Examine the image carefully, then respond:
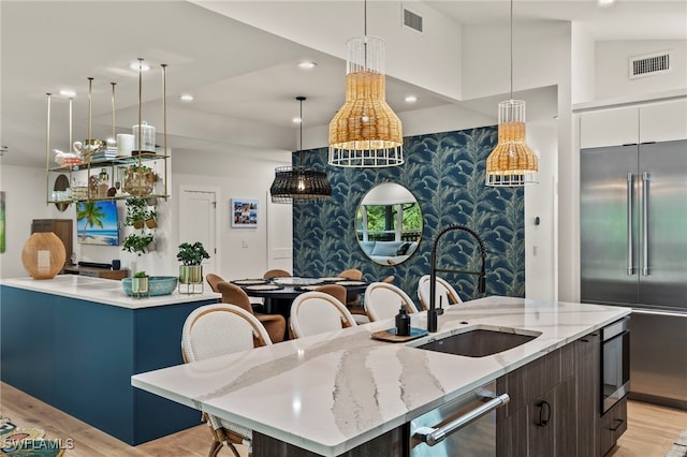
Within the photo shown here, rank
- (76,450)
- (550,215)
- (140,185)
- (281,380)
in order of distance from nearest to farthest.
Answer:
1. (281,380)
2. (76,450)
3. (140,185)
4. (550,215)

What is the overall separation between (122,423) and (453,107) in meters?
4.73

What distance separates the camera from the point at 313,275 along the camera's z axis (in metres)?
7.75

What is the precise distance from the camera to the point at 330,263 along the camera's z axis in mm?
7547

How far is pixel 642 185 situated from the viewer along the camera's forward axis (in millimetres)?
4215

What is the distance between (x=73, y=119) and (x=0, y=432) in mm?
4281

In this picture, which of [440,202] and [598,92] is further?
[440,202]

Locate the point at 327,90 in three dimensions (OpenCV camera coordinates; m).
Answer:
(-0.16, -1.46, 5.69)

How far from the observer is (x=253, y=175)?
9.17 meters

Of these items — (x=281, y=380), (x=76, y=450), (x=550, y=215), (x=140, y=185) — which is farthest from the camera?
(x=550, y=215)

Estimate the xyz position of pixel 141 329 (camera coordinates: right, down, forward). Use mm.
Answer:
(-1283, 643, 3414)

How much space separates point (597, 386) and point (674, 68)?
121 inches

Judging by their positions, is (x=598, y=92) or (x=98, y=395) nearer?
(x=98, y=395)

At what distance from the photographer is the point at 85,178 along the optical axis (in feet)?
28.3

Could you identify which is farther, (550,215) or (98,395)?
(550,215)

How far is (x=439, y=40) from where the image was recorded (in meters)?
4.85

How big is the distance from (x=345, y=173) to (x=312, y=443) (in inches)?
247

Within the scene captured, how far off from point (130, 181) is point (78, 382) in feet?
4.83

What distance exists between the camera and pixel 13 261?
8812 millimetres

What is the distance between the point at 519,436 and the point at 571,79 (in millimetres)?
3446

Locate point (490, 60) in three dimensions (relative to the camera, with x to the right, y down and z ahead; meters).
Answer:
(1.36, -1.56, 5.00)

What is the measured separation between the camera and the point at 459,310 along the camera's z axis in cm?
327

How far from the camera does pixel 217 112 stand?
6785 millimetres
